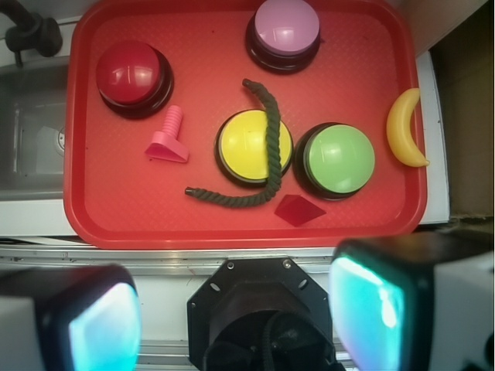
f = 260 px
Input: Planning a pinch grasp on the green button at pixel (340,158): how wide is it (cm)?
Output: About 7.3 cm, judging by the image.
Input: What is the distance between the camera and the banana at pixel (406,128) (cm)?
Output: That's 28.6 cm.
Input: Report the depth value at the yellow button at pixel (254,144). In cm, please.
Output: I'd say 25.4 cm.
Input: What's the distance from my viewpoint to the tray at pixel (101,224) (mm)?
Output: I'd say 285 mm.
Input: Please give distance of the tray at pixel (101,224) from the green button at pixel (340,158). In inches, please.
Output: approx 10.7 in
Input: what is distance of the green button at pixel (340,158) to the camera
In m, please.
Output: It's about 0.261 m away.
